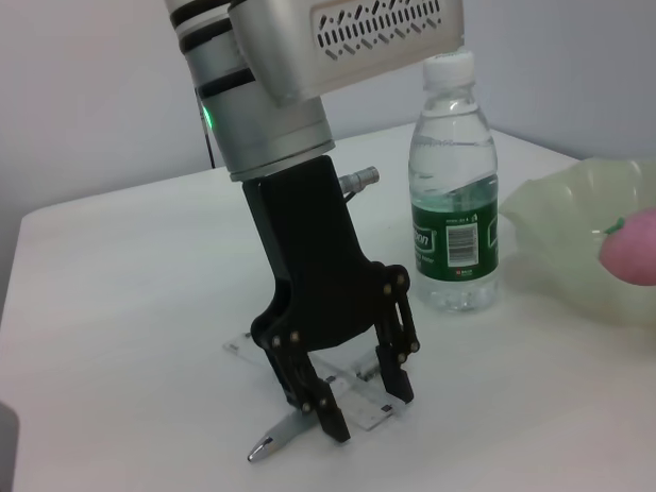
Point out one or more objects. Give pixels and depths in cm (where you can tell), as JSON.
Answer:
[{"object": "pen", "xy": [272, 444], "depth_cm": 35.4}, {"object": "clear ruler", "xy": [357, 410]}, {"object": "pink peach", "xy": [637, 247], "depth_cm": 42.2}, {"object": "green fruit plate", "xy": [552, 220], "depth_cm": 50.9}, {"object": "bottle", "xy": [453, 232], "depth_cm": 43.0}]

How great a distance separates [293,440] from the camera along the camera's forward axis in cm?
36.3

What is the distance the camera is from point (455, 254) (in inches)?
17.20

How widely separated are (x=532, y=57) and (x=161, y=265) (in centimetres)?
47.8

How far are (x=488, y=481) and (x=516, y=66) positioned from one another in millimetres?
586

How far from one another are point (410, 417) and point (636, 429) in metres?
0.12

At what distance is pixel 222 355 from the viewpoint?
451mm

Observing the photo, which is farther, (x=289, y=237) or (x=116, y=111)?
(x=116, y=111)

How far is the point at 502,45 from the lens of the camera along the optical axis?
0.79 m

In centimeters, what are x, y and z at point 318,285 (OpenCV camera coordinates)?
(-0.5, 1.9, 30.6)

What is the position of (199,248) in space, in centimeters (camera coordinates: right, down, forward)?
(-12.5, 0.2, 62.6)

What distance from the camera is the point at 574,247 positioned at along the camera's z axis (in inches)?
19.93

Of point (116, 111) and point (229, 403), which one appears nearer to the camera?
point (229, 403)

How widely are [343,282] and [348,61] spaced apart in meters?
0.11

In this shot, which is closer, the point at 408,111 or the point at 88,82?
the point at 88,82

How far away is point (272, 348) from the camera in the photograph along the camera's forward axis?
1.001 ft

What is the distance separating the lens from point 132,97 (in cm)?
79.1

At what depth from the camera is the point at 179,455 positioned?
0.36m
